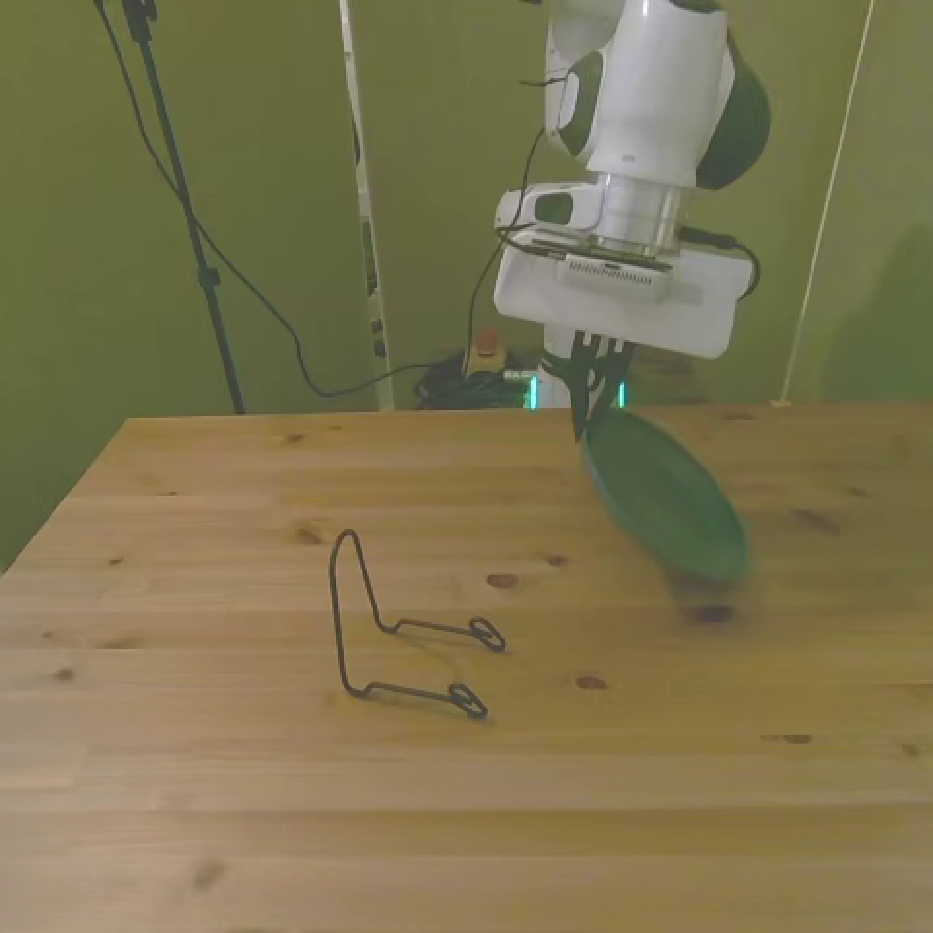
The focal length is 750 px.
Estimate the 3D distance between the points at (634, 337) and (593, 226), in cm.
9.8
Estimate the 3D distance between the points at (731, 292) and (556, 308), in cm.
13.9
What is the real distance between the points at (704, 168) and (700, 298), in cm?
13.3
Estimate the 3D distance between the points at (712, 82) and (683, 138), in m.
0.042
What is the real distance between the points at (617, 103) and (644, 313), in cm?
15.8
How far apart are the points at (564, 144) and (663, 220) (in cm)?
13.6
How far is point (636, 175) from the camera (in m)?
0.558
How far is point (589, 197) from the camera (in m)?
0.578
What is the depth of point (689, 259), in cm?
59.2
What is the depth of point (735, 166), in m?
0.644
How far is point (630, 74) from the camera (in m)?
0.540
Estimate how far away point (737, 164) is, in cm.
64.2
